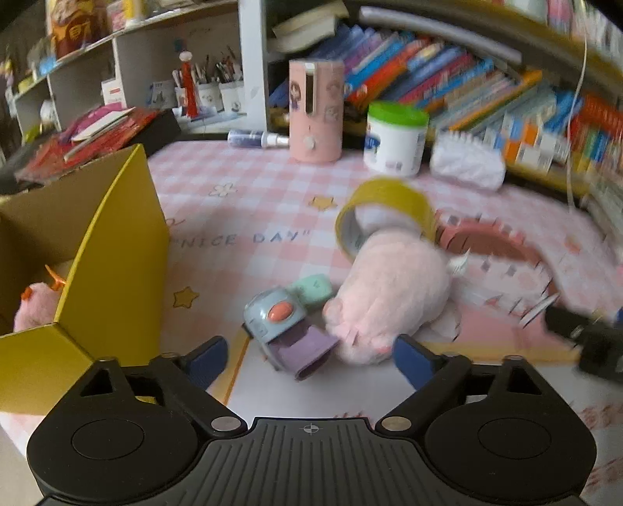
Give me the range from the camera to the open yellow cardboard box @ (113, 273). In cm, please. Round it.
Approximately 16 cm
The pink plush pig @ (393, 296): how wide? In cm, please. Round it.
Approximately 6 cm
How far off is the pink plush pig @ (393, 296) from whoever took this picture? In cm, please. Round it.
Approximately 17 cm
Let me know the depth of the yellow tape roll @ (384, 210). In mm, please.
Approximately 237 mm
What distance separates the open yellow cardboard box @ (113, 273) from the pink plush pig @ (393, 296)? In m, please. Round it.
Approximately 0.18 m
